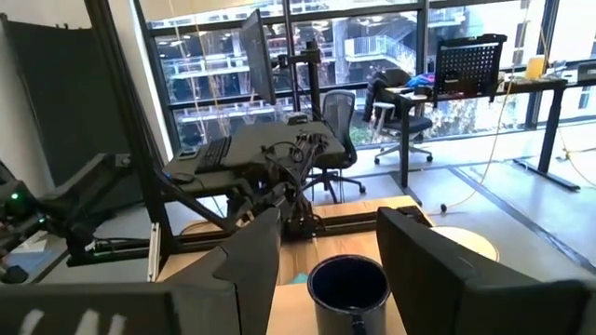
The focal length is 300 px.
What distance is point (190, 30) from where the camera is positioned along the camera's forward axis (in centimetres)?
344.5

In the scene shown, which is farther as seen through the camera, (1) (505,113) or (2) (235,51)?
(1) (505,113)

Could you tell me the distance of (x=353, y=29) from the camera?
3.643 metres

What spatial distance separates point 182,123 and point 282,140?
286.6 cm

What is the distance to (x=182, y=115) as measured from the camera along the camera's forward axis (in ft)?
12.443

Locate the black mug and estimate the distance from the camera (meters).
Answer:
[347,288], 0.419 meters

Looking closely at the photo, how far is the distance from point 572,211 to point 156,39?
446.8cm

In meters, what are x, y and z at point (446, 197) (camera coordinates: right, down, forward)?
(1.395, 0.289, 2.915)

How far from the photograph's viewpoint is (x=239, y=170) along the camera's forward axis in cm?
119.1

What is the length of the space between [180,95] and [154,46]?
0.605 metres

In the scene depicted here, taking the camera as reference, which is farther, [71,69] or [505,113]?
[505,113]

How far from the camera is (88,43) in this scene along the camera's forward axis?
286.3cm

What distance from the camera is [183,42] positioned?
3491mm

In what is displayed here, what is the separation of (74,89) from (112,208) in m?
1.181

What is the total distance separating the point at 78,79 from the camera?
9.029ft

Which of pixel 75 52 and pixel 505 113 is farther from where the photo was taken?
pixel 505 113

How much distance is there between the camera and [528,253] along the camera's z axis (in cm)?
207.3

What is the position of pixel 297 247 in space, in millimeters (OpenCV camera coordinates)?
(-15, 221, 841)
